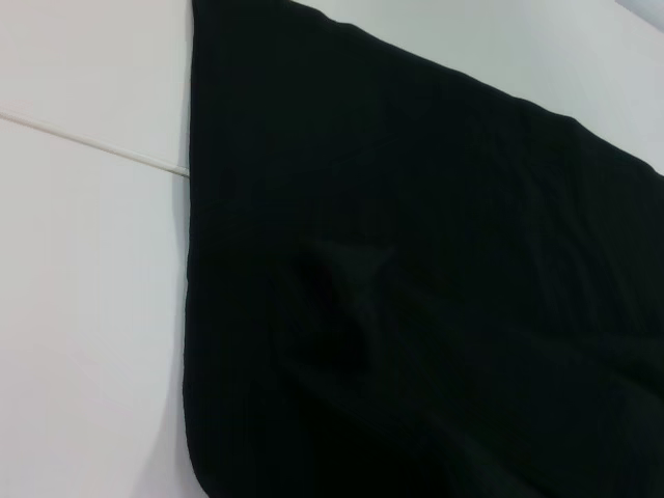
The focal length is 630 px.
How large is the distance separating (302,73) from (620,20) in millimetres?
643

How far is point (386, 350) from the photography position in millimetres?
288

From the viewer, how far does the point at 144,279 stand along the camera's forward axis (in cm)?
25.1

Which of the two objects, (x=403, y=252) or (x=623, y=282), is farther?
(x=623, y=282)

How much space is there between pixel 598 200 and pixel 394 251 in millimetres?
236

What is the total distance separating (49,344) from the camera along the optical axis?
0.712 feet

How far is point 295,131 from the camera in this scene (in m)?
0.348

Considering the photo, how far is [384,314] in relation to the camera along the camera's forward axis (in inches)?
11.88

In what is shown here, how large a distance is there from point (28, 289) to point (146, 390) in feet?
0.179

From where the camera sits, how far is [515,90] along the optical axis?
0.535 m

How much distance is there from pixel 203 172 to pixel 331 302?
0.279 feet

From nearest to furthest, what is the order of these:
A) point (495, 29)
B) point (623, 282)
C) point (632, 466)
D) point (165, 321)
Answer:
point (165, 321), point (632, 466), point (623, 282), point (495, 29)

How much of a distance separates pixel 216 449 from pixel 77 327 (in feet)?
0.215

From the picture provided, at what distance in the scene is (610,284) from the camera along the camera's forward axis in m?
0.429

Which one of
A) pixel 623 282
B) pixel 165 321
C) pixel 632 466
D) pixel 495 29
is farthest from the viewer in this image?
pixel 495 29

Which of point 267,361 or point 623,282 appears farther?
point 623,282

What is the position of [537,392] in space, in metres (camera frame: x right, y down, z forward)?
(0.108, 0.071, 0.324)

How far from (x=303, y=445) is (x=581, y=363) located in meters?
0.189

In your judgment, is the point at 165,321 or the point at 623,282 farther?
the point at 623,282

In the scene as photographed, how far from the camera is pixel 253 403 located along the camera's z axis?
0.788ft

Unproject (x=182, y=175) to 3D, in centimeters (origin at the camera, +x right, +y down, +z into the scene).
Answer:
(-6.6, -3.6, 29.5)

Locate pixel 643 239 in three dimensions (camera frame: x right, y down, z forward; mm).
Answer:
(246, -11, 493)

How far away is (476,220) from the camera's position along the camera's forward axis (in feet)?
1.286
